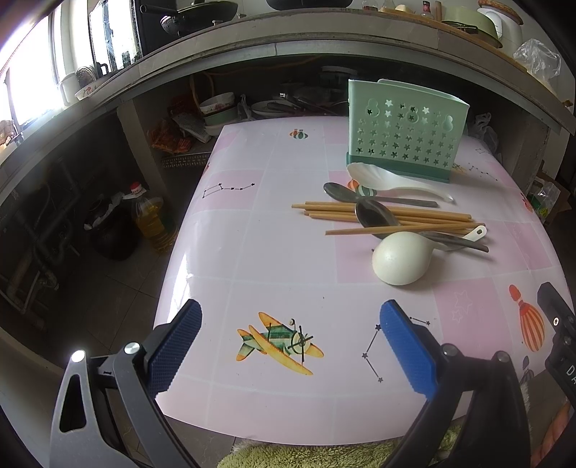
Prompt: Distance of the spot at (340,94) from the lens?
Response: 0.693 m, roughly.

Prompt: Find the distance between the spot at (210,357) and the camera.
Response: The spot at (210,357) sits about 0.158 m away.

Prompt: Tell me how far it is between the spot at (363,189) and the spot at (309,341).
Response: ~0.214 m

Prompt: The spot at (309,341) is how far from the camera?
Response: I'd estimate 0.163 m.

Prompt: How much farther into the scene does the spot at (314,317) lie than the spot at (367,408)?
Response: That's about 0.056 m.

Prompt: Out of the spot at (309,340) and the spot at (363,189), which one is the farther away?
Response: I'd go with the spot at (363,189).

